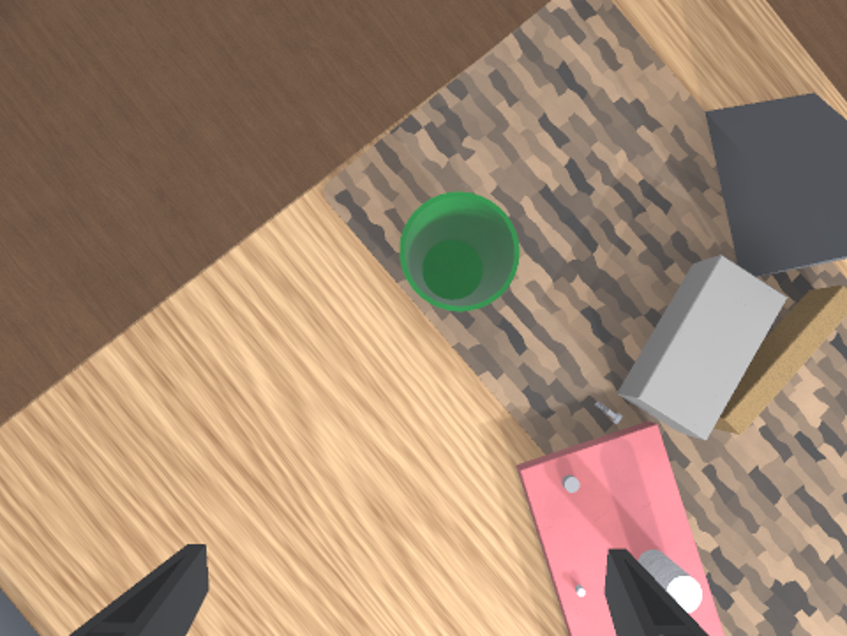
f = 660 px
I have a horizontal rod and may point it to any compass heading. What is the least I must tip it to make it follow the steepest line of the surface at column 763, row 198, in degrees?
90
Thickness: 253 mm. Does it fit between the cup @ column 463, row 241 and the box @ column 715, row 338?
No
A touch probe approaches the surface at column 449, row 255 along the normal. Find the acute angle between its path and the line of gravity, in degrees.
0
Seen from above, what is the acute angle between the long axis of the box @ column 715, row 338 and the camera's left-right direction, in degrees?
58
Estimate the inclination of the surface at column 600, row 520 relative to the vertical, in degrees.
90
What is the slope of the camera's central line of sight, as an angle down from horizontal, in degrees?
87
